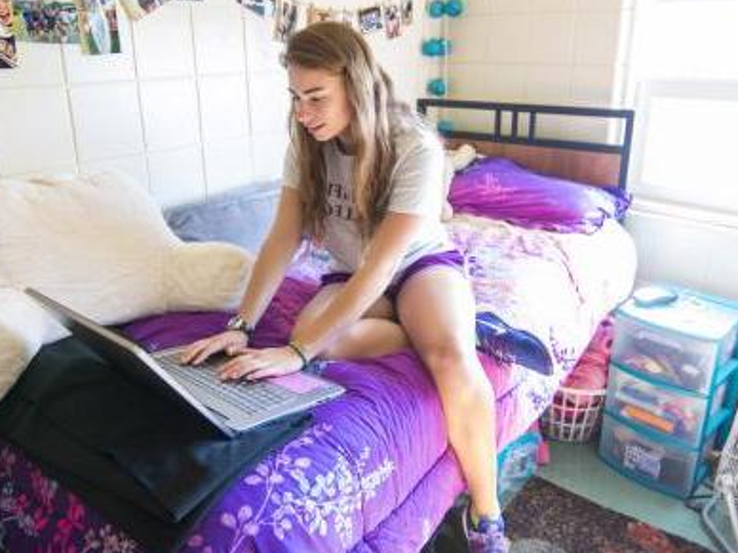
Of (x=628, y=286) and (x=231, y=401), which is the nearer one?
(x=231, y=401)

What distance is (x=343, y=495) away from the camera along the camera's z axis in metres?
1.03

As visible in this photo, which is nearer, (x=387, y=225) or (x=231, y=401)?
(x=231, y=401)

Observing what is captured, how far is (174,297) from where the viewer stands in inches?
61.0

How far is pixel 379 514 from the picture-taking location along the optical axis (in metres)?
1.12

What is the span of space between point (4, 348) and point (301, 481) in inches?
25.4

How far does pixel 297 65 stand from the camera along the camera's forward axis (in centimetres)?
129

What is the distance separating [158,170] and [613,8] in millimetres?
1741

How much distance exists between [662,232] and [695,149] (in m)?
0.34

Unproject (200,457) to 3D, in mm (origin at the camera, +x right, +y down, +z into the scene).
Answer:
(-253, 269, 939)

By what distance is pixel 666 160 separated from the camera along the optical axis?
2427 millimetres

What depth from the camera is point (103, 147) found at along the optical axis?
1.70 m

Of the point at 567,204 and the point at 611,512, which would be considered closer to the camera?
the point at 611,512

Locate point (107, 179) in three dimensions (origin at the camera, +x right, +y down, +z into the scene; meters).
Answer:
(-0.69, -0.25, 1.60)

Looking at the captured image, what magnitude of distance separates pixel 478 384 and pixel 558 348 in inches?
19.1

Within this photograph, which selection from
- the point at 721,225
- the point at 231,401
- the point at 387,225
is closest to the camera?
the point at 231,401

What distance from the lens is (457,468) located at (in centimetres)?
136

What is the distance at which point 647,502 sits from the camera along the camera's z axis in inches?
72.2

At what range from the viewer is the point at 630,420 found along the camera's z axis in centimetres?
190

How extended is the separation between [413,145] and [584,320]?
2.78ft

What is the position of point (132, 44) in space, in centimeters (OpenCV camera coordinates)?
(-66, -65, 168)

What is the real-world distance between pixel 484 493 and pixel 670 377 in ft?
2.51

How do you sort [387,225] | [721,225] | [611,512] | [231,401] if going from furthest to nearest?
[721,225]
[611,512]
[387,225]
[231,401]
